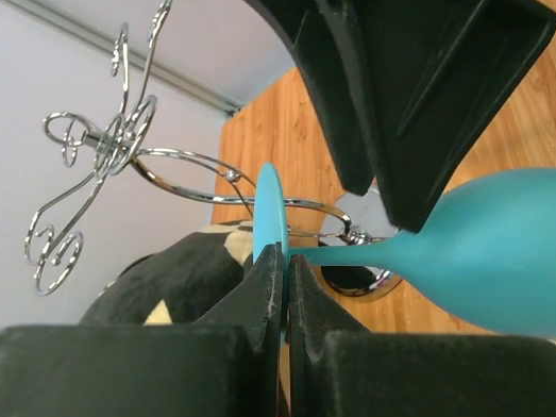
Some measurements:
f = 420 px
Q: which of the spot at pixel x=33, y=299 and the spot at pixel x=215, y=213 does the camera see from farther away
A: the spot at pixel x=215, y=213
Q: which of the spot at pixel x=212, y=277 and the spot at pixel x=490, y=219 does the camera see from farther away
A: the spot at pixel x=212, y=277
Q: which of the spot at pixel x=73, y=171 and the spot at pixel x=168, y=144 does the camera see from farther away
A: the spot at pixel x=168, y=144
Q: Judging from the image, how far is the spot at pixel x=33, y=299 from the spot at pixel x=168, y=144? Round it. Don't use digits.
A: fifteen inches
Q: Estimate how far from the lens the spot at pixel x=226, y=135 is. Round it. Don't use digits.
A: thirty-seven inches
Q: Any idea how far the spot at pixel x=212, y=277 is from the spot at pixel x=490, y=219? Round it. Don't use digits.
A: thirteen inches
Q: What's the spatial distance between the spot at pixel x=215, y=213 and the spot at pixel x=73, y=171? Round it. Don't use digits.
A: eleven inches
